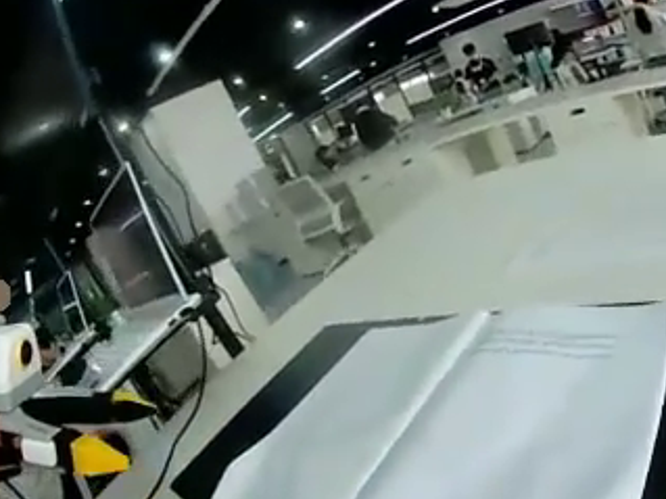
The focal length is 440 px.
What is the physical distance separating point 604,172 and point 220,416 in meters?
0.764

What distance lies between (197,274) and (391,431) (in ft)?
1.596

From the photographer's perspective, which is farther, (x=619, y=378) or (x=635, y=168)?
(x=635, y=168)

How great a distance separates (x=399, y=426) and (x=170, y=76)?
504.7 cm

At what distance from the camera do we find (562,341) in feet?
1.037

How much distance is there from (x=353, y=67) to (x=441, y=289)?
531.2 cm

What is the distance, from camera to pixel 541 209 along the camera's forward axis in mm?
660

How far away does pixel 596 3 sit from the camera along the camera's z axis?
147.59 inches

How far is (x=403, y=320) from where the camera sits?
1.733 feet

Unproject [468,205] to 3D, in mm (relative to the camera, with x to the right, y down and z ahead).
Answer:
(281, -99, 900)

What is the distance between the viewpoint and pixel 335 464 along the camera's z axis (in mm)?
325

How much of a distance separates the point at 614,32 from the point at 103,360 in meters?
5.274

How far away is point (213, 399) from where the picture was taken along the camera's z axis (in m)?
0.621

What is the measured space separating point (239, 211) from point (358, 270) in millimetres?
3882

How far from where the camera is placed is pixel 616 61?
382.3 cm

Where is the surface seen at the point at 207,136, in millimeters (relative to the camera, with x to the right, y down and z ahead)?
(-1413, -1299, 4727)

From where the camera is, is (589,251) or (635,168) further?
(635,168)

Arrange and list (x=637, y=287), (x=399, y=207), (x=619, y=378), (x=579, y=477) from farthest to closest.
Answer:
(x=399, y=207), (x=637, y=287), (x=619, y=378), (x=579, y=477)

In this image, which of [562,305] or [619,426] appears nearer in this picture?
[619,426]

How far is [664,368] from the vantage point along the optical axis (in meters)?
0.230

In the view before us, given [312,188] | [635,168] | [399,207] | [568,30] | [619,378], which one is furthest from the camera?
[568,30]

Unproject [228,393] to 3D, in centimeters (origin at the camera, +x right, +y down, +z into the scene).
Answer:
(-15.9, 20.4, 61.5)

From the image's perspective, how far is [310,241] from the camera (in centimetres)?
375.6
